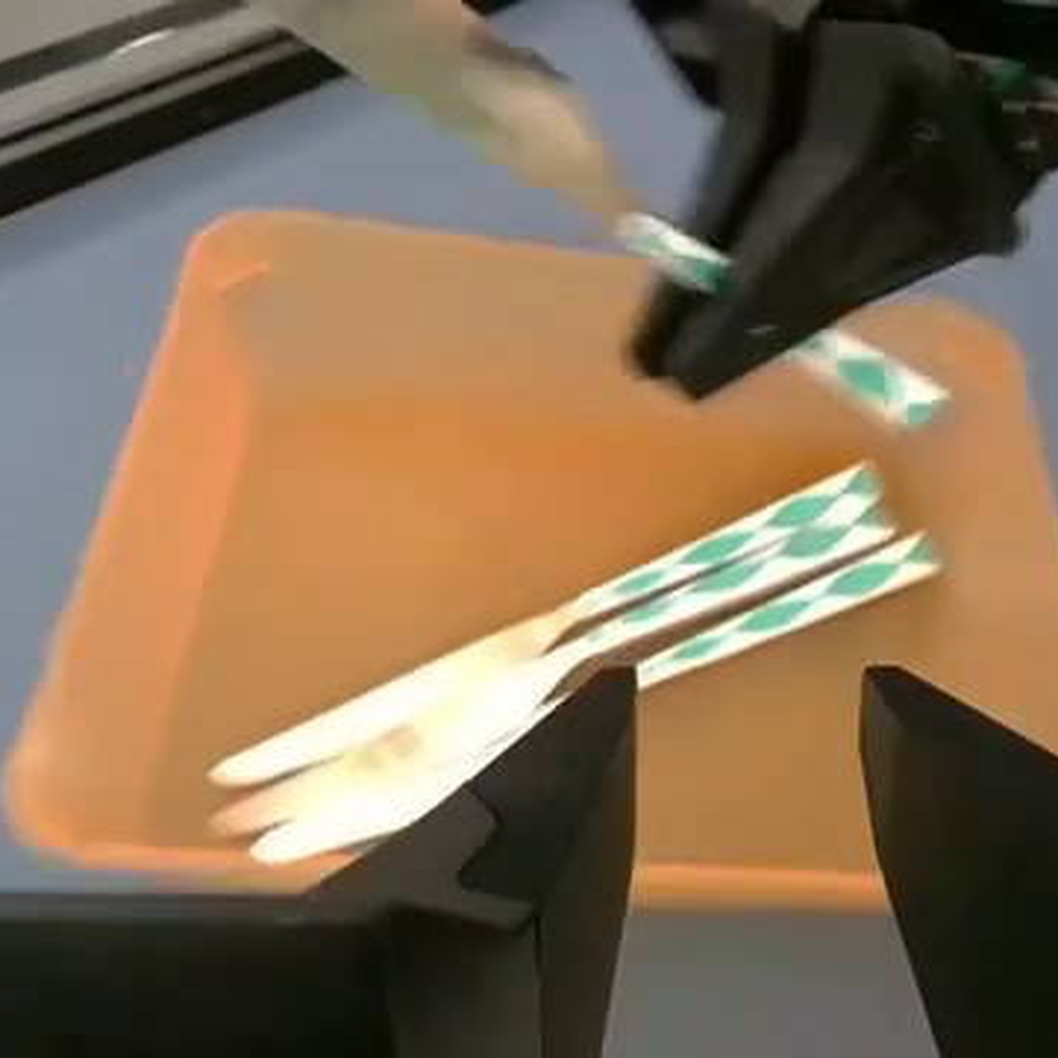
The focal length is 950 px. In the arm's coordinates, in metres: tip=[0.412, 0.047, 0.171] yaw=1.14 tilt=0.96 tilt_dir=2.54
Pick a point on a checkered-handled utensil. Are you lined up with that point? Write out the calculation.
Checkered-handled utensil: at (877, 380)
Spot straight below the gripper: (548, 969)
Offset right in the picture ≈ 0.049 m
Offset up in the picture ≈ 0.100 m
Picture right, in the arm's axes = (cos(yaw), sin(yaw)) = (cos(1.14), sin(1.14)) = (0.418, 0.909)
Picture up, in the arm's axes = (-sin(yaw), cos(yaw)) = (-0.909, 0.418)
Move = offset right × picture right + offset up × picture up = 0.049 × (0.418, 0.909) + 0.100 × (-0.909, 0.418) = (-0.070, 0.086) m
New position = tip + move = (0.412, 0.047) + (-0.070, 0.086) = (0.342, 0.133) m
Distance to move = √((-0.070)² + 0.086²) = 0.111 m
Lined up (within 0.02 m)? 0.111 ≥ 0.02, so no
